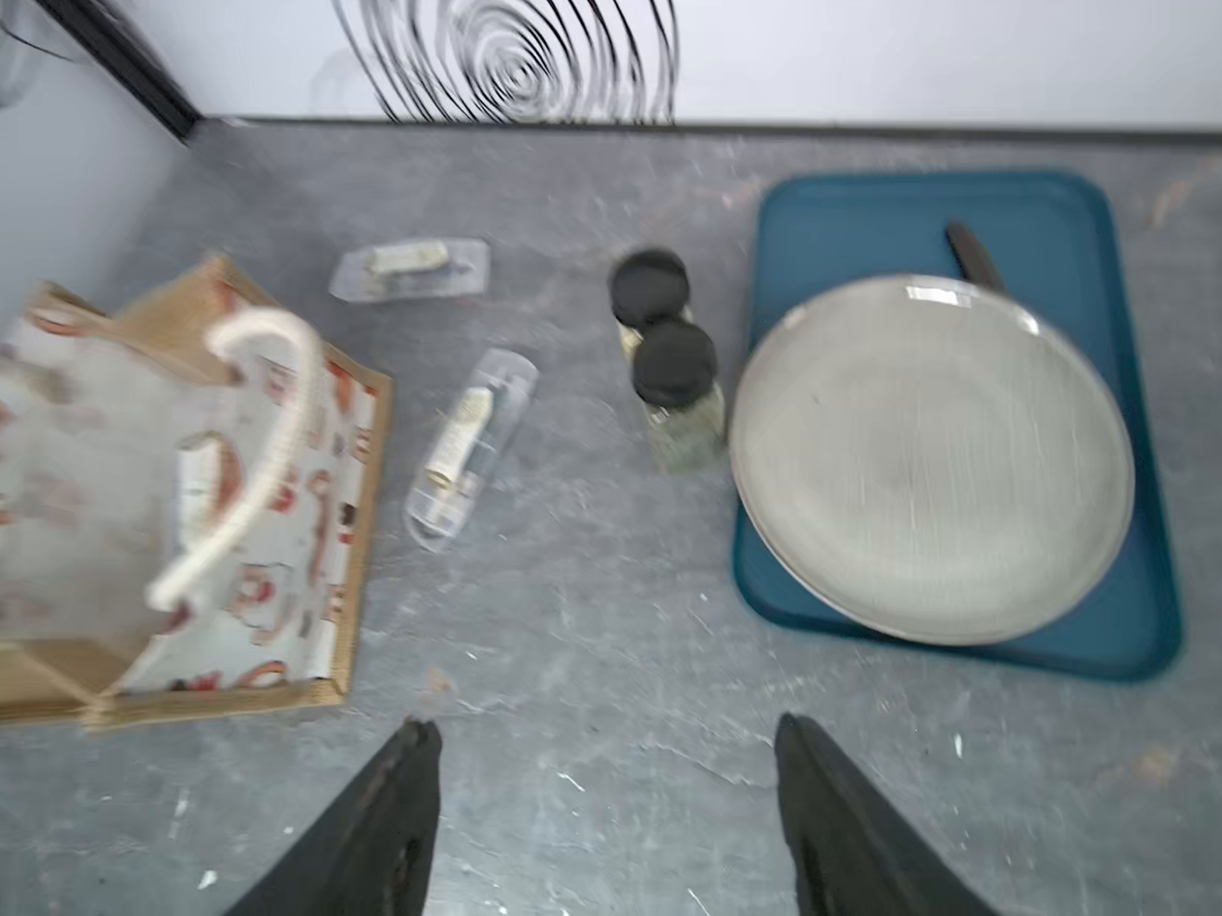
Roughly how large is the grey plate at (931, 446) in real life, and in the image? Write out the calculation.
True span ≈ 20.1 cm
Edges: (834, 607), (1028, 312)
Span in pixels = √((1028 - 834)² + (607 - 312)²) = 353 px
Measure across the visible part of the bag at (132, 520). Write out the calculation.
True span ≈ 20.9 cm
Edges: (128, 308), (136, 722)
Span in pixels = √((136 - 128)² + (722 - 308)²) = 414 px
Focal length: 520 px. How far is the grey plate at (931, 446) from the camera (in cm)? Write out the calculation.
Depth = focal length × true span / span in pixels = 520 × 20.1 / 353 = 29.6 cm
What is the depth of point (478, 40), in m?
0.468
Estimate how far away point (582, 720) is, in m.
0.307
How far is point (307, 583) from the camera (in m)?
0.318
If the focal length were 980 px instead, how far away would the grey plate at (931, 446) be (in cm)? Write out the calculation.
Depth = focal length × true span / span in pixels = 980 × 20.1 / 353 = 55.8 cm
